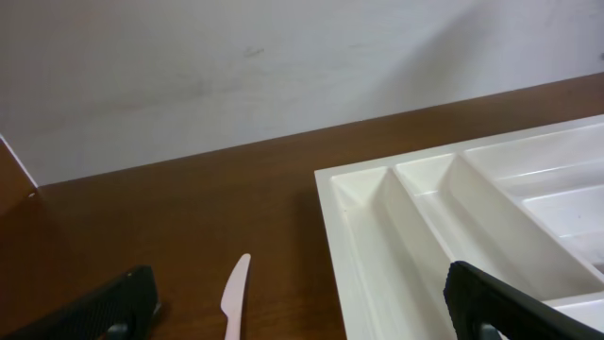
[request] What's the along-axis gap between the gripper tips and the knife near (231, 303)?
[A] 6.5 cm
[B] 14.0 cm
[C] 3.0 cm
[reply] B
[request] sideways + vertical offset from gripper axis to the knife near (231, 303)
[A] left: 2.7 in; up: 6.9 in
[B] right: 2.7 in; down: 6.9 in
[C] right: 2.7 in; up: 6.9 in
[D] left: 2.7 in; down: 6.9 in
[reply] D
